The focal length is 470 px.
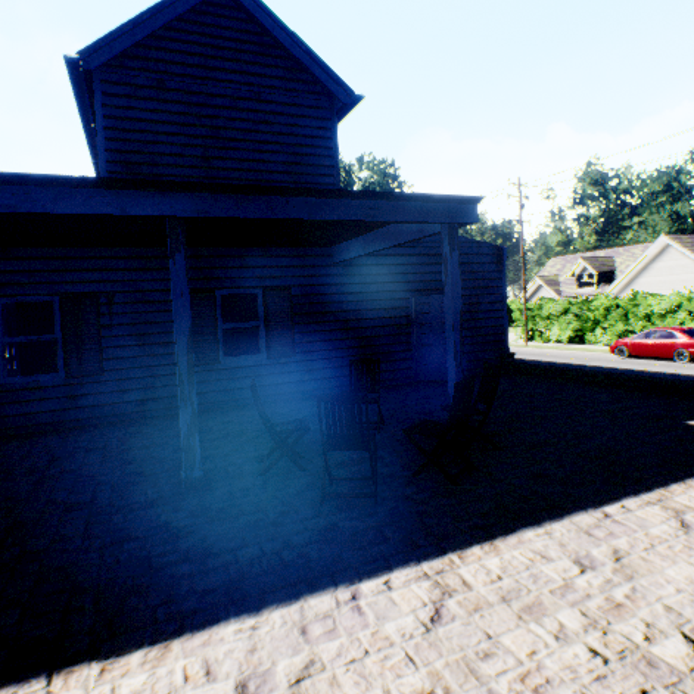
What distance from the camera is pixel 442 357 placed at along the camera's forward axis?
12297mm

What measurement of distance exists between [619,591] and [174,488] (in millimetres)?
4490

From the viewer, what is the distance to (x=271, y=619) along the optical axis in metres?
3.14

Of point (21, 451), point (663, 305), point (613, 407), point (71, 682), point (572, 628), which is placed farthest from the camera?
point (663, 305)

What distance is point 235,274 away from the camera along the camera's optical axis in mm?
10330

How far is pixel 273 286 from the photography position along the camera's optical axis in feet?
35.1

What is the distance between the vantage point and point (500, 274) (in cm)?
1342

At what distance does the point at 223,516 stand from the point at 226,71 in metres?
9.47

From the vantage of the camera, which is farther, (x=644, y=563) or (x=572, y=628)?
(x=644, y=563)

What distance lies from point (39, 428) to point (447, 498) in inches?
315

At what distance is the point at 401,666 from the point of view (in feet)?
8.85

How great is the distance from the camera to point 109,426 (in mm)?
9019

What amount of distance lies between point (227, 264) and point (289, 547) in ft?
24.4

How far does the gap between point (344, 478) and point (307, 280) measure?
256 inches

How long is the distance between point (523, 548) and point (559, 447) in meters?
2.88

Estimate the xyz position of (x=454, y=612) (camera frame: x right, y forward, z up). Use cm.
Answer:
(68, 313, -169)

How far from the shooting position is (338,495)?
16.3ft

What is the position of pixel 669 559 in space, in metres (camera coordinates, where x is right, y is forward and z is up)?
(2.37, 3.62, -1.55)

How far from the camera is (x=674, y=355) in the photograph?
75.6 ft

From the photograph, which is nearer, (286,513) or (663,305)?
(286,513)

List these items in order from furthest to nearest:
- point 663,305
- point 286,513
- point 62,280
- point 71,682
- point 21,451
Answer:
point 663,305
point 62,280
point 21,451
point 286,513
point 71,682

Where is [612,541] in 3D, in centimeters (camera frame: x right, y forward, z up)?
(212, 391, -154)
